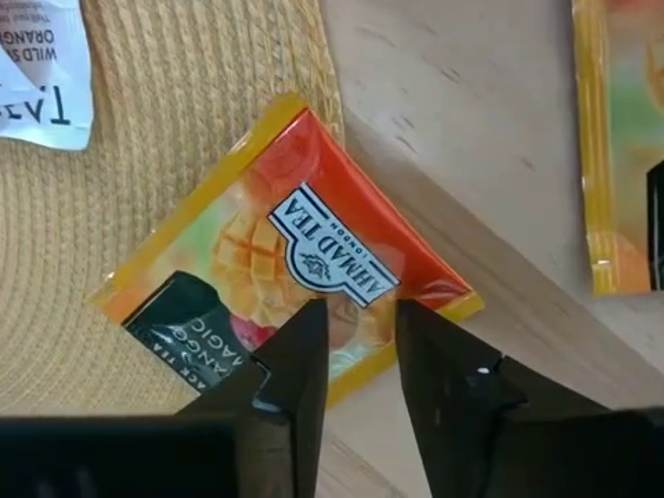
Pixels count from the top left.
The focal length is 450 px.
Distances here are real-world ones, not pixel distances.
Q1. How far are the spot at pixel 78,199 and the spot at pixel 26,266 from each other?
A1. approx 3.5 centimetres

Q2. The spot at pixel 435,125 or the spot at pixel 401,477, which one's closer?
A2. The spot at pixel 435,125 is nearer.

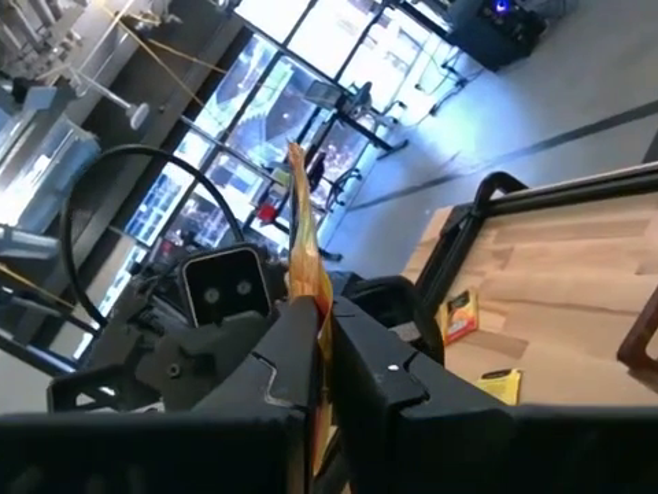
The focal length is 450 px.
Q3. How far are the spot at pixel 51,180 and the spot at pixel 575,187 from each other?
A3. approx 390.9 centimetres

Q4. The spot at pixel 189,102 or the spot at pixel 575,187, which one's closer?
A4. The spot at pixel 575,187 is nearer.

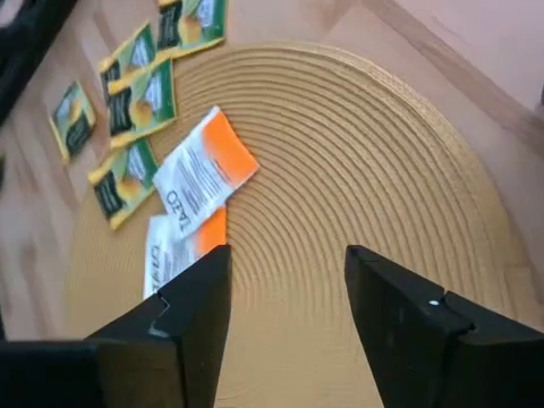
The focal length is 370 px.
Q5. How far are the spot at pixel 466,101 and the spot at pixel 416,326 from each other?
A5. approx 15.3 centimetres

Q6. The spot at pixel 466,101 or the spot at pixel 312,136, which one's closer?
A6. The spot at pixel 466,101 is nearer.

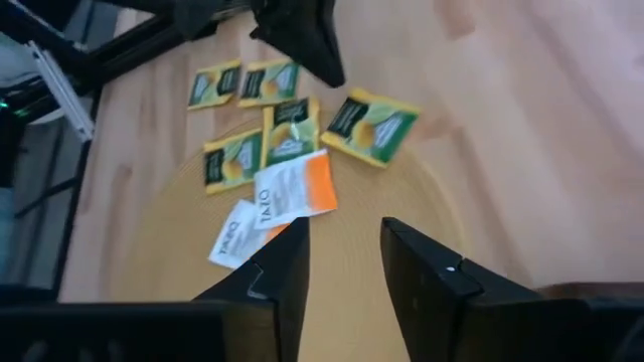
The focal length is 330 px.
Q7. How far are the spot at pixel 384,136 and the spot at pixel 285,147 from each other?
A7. approx 10.1 centimetres

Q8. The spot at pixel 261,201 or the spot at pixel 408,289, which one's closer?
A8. The spot at pixel 408,289 is nearer.

